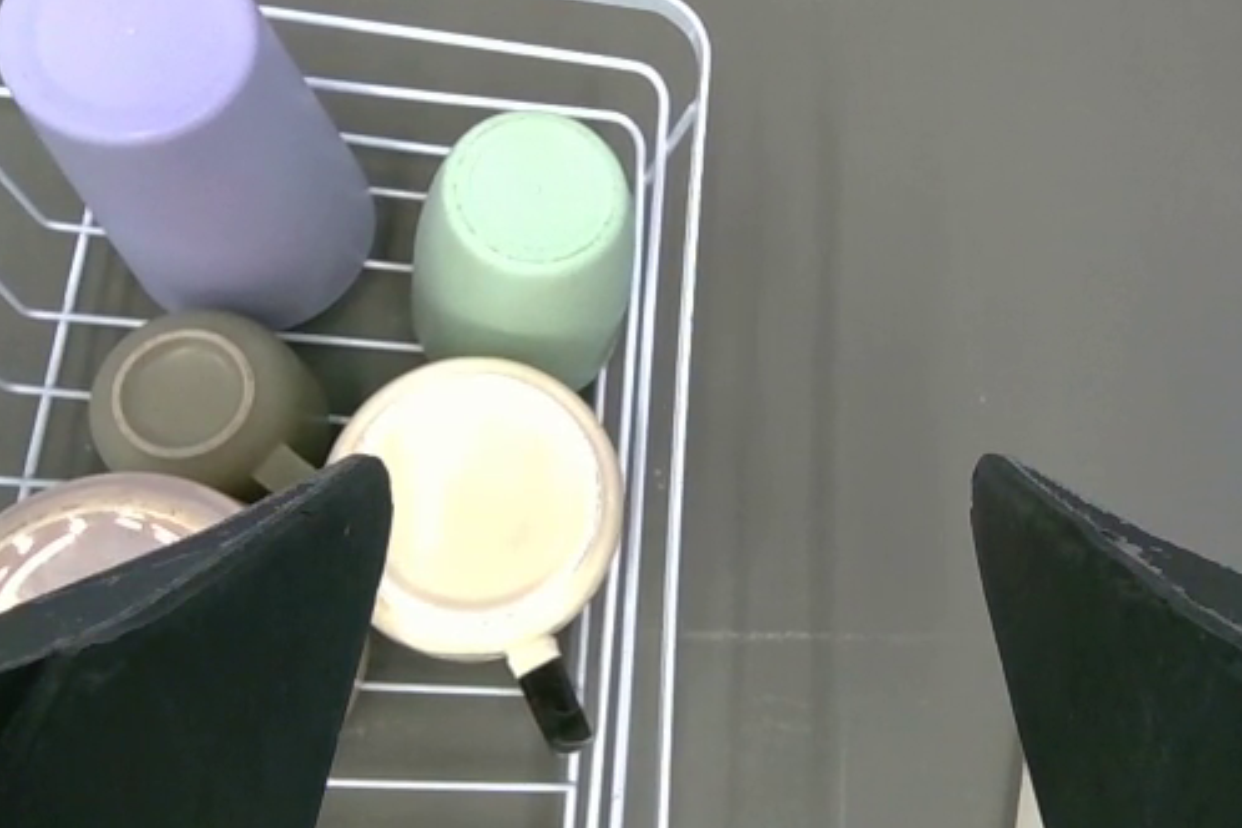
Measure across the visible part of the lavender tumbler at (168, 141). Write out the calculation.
Actual size: about 6.5 cm
Edges: (83, 198), (291, 60)
Size in pixels = sqrt((291 - 83)^2 + (198 - 60)^2) = 250 px
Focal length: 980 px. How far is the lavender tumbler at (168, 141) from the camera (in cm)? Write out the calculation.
Depth = focal length * actual size / size in pixels = 980 * 6.5 / 250 = 25.5 cm
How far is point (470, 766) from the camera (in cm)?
34.3
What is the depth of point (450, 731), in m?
0.345
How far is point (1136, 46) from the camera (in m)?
0.472
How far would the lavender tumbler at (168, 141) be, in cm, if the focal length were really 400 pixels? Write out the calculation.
Depth = focal length * actual size / size in pixels = 400 * 6.5 / 250 = 10.4 cm
